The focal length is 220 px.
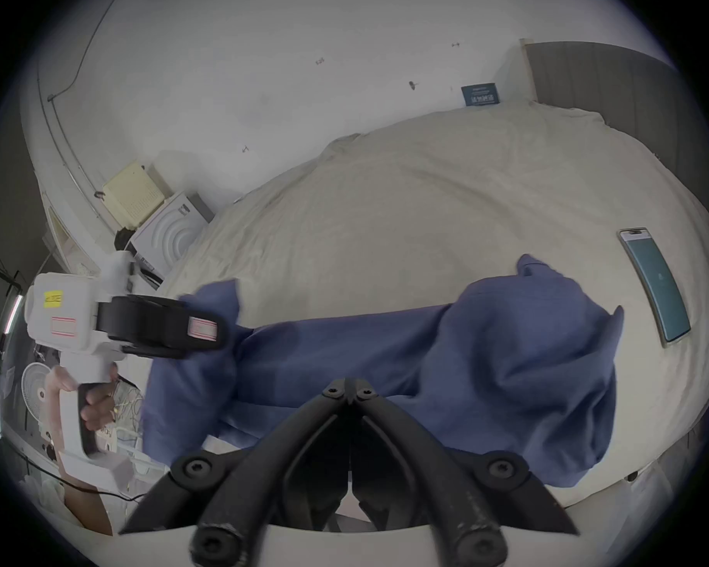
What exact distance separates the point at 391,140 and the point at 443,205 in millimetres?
498

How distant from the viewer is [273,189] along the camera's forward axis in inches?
33.28

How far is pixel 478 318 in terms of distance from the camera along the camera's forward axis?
143mm

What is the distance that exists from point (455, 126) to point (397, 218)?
0.504 m

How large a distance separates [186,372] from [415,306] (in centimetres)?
23.1

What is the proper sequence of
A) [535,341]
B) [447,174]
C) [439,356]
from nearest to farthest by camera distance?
[535,341] < [439,356] < [447,174]

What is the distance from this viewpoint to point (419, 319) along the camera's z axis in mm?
193

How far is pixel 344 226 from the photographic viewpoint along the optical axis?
393mm

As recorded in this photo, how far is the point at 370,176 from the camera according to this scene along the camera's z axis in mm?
497

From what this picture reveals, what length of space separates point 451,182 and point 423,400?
35.3 centimetres

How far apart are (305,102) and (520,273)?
1.173 meters

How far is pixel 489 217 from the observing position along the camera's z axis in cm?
25.7

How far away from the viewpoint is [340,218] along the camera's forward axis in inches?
16.50

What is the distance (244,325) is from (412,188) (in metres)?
0.388

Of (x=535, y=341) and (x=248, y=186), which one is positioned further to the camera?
(x=248, y=186)

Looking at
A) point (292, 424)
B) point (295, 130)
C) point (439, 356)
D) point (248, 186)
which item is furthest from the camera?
point (248, 186)

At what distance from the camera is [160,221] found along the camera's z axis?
100.6cm

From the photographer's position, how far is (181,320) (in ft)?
0.459

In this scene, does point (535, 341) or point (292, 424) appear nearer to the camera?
point (292, 424)

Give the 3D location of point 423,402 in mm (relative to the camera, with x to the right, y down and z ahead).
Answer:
(47, 80, 129)

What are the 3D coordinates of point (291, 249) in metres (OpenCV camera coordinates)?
(-0.125, -0.067, 0.423)

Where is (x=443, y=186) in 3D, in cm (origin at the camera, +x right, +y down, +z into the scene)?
(15.7, -17.1, 34.4)

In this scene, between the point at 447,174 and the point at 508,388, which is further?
the point at 447,174
